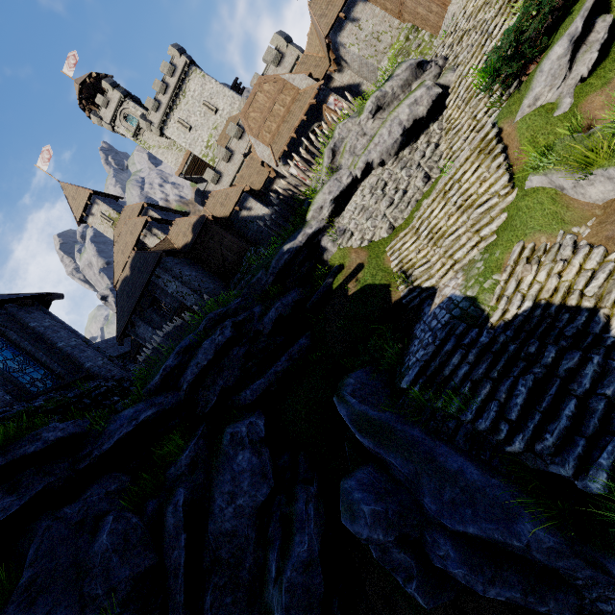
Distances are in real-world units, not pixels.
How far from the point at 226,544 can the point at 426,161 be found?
16.1m

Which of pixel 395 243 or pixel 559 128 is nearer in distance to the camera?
pixel 559 128

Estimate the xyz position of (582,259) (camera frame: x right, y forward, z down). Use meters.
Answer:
(5.67, 6.33, -0.98)

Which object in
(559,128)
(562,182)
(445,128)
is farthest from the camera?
(445,128)

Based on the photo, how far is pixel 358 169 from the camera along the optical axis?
14383mm

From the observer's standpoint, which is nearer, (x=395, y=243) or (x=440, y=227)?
(x=440, y=227)

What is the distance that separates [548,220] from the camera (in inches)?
278

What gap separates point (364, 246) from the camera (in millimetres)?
14531

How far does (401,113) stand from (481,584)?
614 inches

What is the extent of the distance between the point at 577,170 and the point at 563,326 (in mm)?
3257

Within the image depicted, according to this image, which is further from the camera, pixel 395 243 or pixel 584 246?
pixel 395 243

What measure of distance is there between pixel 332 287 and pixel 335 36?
1888 cm

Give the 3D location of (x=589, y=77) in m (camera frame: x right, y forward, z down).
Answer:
(6.74, 7.34, -5.50)

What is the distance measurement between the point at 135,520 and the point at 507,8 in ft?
60.5

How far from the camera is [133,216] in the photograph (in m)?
29.4

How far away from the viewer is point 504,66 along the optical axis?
28.0 feet

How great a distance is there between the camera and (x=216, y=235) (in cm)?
2183

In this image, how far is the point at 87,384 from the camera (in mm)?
11664

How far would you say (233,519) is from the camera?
8266 mm

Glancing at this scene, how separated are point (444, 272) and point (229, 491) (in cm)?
936

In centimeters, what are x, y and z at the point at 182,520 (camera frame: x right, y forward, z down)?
(-329, 807, 559)

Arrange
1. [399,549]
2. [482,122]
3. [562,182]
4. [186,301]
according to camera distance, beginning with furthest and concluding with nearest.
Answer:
[186,301] > [482,122] > [562,182] > [399,549]

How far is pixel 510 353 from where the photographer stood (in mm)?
6547
